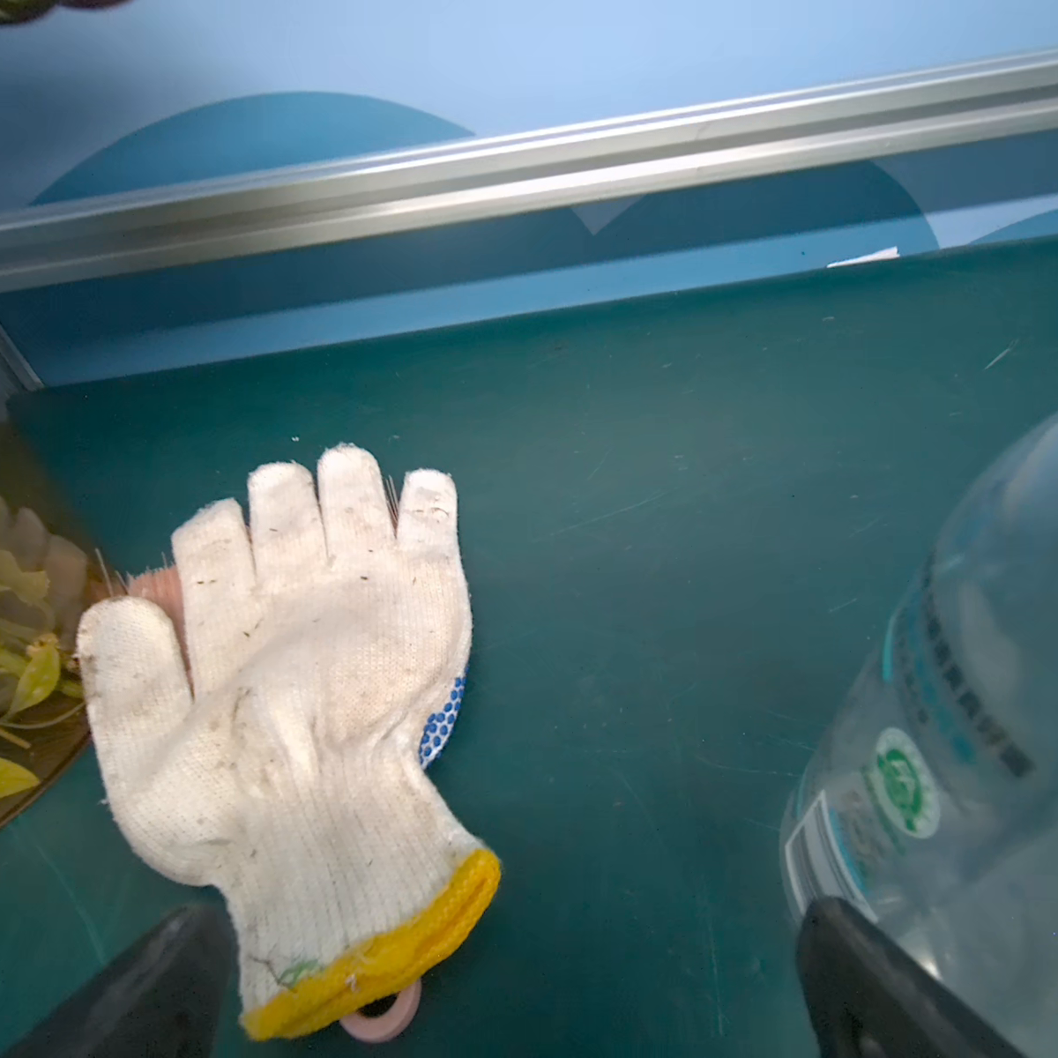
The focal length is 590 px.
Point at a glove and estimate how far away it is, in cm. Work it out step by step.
Position in the image: (303, 697)
Edge pixels: (102, 774), (450, 732)
Size in pixels = √((450 - 102)² + (774 - 732)²) = 351 px
Real size ≈ 10.4 cm
Depth = focal length × real size / size in pixels = 590 × 10.4 / 351 = 17.5 cm
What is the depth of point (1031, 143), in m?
0.353
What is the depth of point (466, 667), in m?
0.198
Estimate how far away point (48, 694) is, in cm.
19.6
